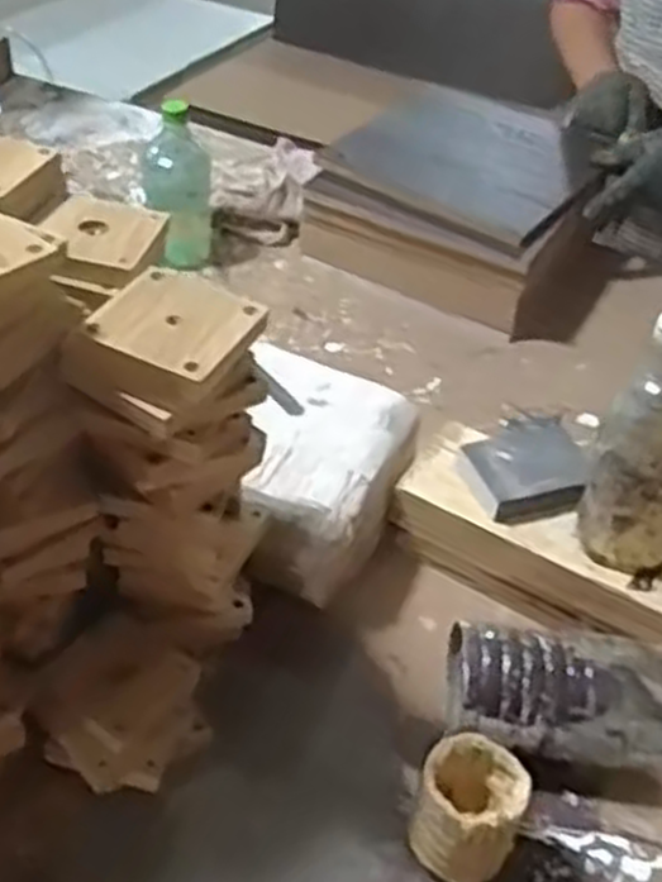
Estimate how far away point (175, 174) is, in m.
1.160
